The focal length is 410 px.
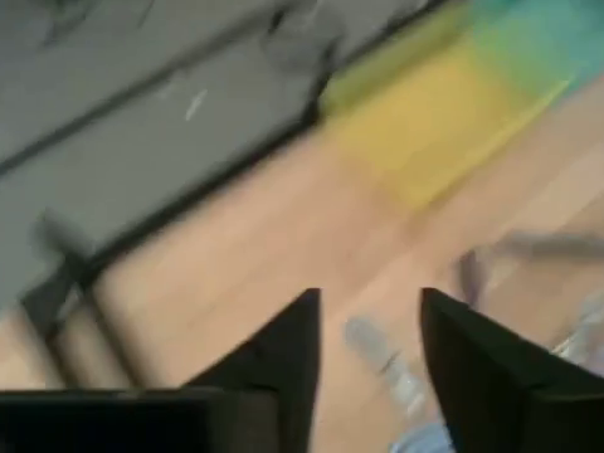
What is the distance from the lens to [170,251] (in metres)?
0.490

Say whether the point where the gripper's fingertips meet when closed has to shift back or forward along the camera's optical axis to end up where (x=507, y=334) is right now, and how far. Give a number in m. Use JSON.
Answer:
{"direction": "back", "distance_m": 0.033}

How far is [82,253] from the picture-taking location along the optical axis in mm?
477

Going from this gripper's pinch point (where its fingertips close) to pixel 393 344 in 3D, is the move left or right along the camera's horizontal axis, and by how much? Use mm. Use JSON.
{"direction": "right", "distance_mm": 79}

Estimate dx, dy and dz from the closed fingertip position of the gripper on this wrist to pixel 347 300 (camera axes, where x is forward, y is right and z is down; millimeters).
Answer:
(340, 34, 61)

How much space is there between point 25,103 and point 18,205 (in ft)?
1.577

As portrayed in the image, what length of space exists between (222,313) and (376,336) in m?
0.171

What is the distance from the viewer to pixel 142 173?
1.556 meters

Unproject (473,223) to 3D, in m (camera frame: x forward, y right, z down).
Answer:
(0.472, 0.205, -0.004)

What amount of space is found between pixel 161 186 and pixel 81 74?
0.700m

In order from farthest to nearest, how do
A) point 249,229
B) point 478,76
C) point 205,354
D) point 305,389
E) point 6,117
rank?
point 6,117
point 478,76
point 249,229
point 205,354
point 305,389

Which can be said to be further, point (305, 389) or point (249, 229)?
point (249, 229)

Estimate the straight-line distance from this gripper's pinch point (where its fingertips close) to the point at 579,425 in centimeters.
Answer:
6.5

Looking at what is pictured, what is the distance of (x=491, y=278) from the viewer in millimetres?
444

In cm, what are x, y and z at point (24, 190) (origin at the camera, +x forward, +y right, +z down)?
(157.6, -102.7, -13.2)

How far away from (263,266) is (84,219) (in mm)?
1261

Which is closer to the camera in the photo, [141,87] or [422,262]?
[422,262]

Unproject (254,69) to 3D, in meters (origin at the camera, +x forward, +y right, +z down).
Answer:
(1.704, -0.192, -0.647)

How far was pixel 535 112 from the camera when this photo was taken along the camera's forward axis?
1.689 ft

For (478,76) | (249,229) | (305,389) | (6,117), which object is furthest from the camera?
(6,117)

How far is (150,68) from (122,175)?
0.517 metres

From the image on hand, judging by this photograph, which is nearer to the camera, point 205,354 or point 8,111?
point 205,354

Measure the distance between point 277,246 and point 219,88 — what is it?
136.9 cm

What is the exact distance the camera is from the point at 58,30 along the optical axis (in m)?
1.899

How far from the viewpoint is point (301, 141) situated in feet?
1.759

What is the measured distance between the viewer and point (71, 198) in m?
1.544

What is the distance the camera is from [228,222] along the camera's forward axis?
499 mm
